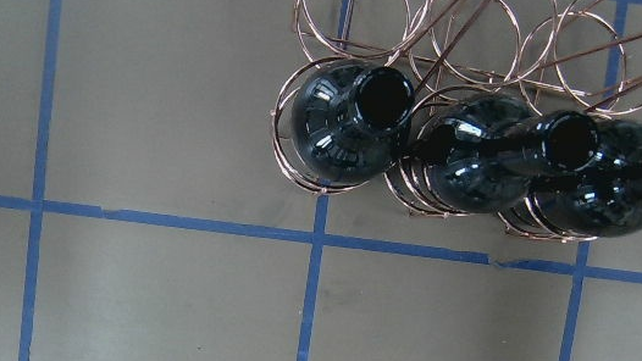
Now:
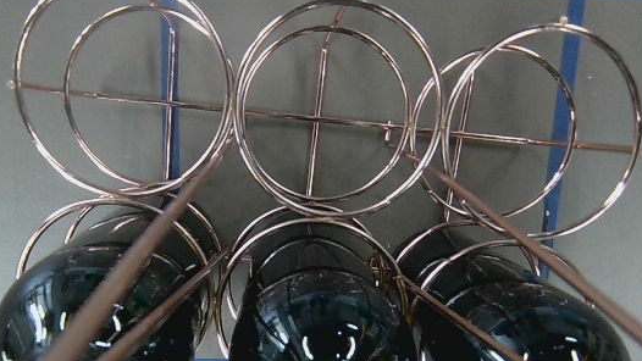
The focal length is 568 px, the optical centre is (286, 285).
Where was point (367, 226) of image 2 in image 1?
hidden
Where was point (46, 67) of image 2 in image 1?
[263, 11]
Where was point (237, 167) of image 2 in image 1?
hidden
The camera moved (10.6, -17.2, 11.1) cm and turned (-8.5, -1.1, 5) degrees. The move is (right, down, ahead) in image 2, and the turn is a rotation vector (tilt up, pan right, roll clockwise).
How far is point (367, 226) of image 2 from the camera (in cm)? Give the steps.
Same point in image 1: hidden, so can't triangulate
Estimated depth ≈ 35.7 cm
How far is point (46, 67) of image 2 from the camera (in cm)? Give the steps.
Same point in image 1: (263, 11)
Lens distortion: small
Corrected for the turn = (263, 11) rotated by (8.5, 1.1, -5) degrees = (243, -98)
Shift in x = 243 - 46 = 197 px
Pixels from centre = 243 - 286 = -43 px
Depth = (focal length * move right - pixels from centre * move ahead) / shift = (568 * 10.6 - (-43) * 11.1) / 197 = (6020.8 - (-477.3)) / 197 = 6498.1 / 197 = 33.0 cm
